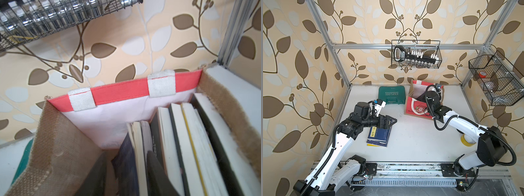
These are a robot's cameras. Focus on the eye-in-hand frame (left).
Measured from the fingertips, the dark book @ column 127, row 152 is 120 mm away.
